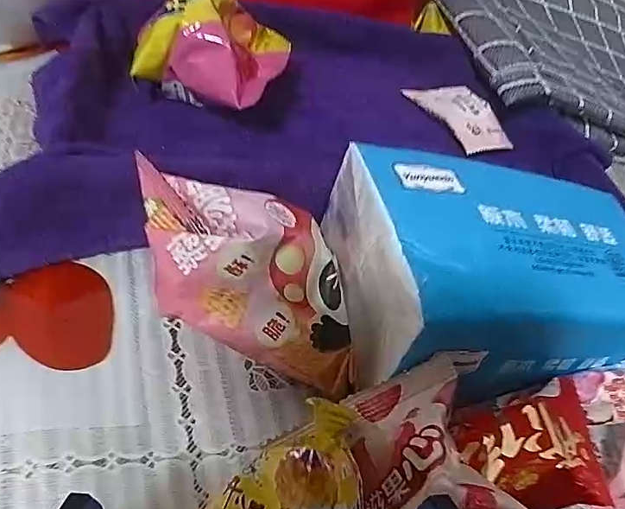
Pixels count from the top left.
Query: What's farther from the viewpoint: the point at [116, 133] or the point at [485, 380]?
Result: the point at [116, 133]
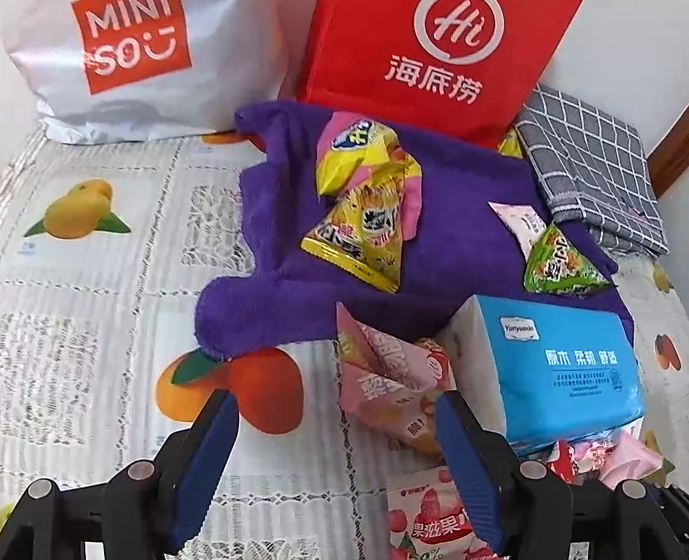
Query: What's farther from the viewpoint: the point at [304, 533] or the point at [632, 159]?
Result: the point at [632, 159]
